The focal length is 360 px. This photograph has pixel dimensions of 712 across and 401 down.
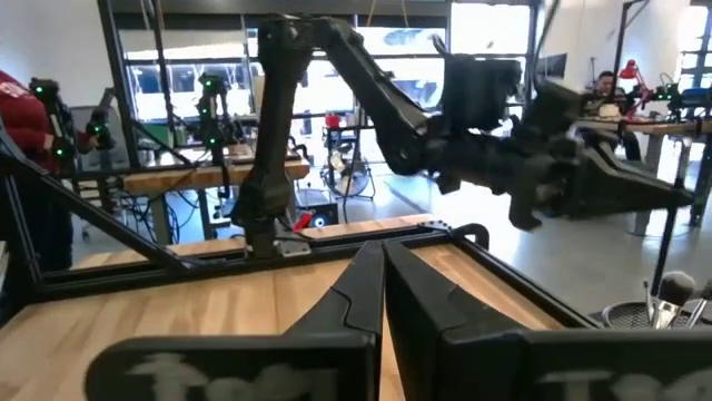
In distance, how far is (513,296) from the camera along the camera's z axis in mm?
520

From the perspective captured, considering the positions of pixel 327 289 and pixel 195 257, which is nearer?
pixel 327 289

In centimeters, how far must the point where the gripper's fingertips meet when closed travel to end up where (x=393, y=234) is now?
62.7

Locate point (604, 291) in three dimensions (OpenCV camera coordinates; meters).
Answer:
(1.417, 0.529, 2.022)

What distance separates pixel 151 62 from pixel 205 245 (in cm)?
331.0

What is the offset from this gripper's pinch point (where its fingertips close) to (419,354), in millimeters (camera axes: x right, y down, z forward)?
(3, 13, -37)

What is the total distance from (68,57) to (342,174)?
2.774m

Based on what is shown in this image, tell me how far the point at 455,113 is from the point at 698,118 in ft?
11.157

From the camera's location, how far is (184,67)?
3.748 m

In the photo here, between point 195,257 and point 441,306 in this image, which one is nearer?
point 441,306

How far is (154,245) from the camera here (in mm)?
586

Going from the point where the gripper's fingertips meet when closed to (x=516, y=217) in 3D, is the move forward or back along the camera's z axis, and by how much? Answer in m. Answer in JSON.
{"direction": "forward", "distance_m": 0.184}

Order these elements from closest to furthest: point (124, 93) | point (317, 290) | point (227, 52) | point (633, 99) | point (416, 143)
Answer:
point (416, 143) → point (317, 290) → point (124, 93) → point (633, 99) → point (227, 52)

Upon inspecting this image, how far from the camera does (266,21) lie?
475 mm

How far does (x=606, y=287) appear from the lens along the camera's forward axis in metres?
2.059

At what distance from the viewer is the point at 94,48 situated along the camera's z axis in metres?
3.341

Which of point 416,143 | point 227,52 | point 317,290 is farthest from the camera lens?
point 227,52

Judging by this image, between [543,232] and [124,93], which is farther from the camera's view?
[543,232]

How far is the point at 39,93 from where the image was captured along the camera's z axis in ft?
4.630

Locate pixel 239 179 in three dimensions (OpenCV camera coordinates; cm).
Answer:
(-49.1, -7.5, 156.4)

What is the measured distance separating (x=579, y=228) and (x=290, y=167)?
2.518 m

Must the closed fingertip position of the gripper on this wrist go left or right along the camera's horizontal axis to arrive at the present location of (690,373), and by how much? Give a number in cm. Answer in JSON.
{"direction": "right", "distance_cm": 2.3}

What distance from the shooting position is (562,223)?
3042 millimetres

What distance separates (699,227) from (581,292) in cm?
164.4

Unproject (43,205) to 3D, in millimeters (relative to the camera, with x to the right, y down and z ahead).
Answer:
(-491, 13, 569)

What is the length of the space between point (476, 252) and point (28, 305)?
2.377ft

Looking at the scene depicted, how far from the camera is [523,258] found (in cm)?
246.7
